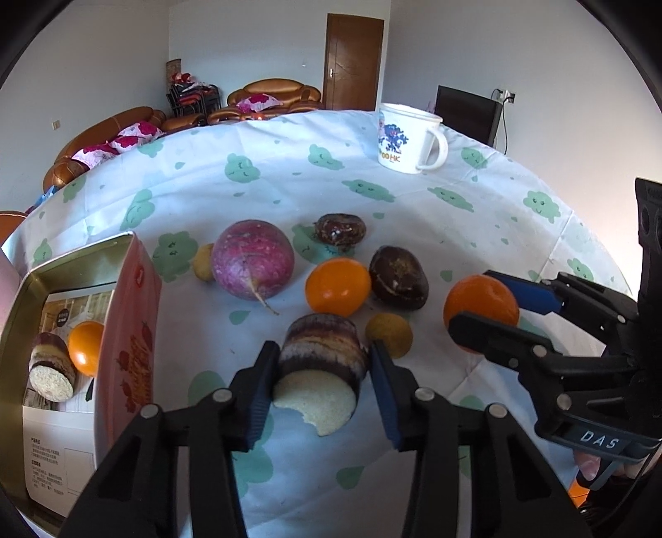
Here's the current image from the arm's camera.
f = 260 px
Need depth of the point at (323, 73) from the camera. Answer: 297.1 centimetres
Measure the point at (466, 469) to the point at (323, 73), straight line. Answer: 444.5 centimetres
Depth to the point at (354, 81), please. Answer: 309.6 centimetres
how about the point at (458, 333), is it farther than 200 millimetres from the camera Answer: no
